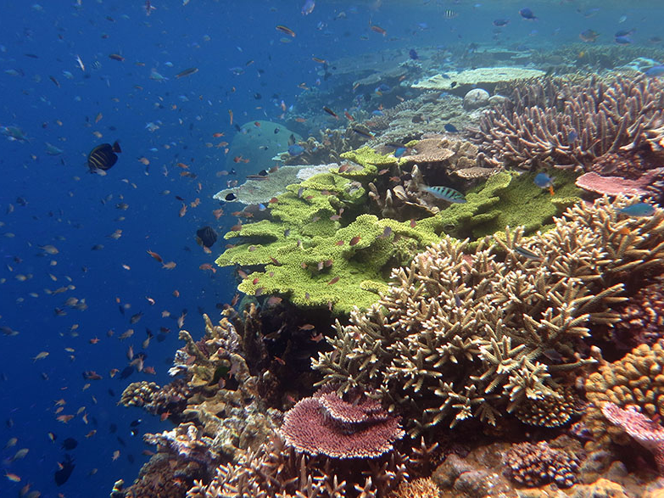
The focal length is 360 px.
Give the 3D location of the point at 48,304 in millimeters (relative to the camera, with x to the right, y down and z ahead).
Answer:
(-35972, 6988, 44044)

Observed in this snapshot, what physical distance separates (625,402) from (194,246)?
117 ft

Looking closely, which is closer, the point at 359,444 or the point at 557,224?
the point at 359,444

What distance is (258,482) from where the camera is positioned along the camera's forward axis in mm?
3257

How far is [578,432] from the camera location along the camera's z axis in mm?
2590

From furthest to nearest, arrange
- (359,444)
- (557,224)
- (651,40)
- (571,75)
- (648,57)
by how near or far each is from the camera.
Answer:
(648,57) → (651,40) → (571,75) → (557,224) → (359,444)

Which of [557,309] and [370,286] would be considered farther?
[370,286]

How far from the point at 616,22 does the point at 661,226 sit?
356 ft

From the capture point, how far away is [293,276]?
15.8 ft

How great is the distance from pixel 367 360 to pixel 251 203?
277 inches

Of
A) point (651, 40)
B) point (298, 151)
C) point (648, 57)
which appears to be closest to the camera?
point (298, 151)

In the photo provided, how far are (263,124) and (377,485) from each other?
67.0 feet

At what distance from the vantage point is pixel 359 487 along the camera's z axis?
2.88 meters

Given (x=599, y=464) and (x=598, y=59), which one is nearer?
(x=599, y=464)

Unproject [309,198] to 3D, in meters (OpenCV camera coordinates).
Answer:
(-0.49, -1.04, 7.42)

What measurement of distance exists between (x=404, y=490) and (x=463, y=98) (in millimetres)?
15154

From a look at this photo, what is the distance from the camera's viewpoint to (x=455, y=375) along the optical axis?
318 centimetres

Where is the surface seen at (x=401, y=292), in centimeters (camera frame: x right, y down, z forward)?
(69, 43, 360)

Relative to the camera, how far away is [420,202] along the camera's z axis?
19.4ft

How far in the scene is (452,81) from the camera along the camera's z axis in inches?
611

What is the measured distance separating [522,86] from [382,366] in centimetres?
1316

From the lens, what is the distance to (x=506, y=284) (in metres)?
3.42

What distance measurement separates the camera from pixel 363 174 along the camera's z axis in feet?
19.6
